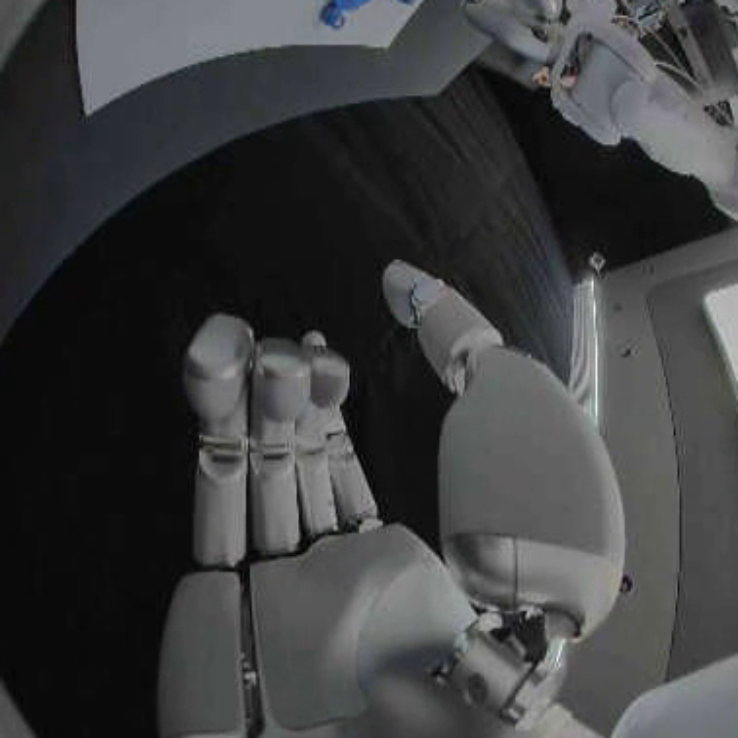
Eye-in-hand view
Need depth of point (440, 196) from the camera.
around 101.3 cm
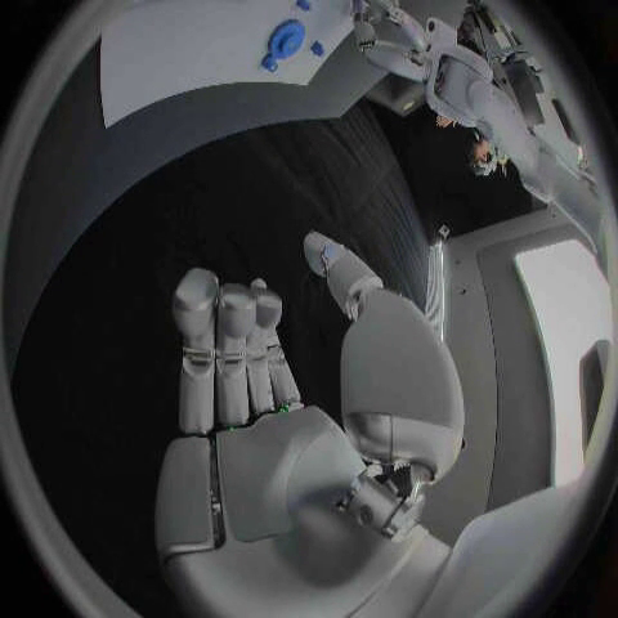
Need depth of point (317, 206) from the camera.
around 84.1 cm
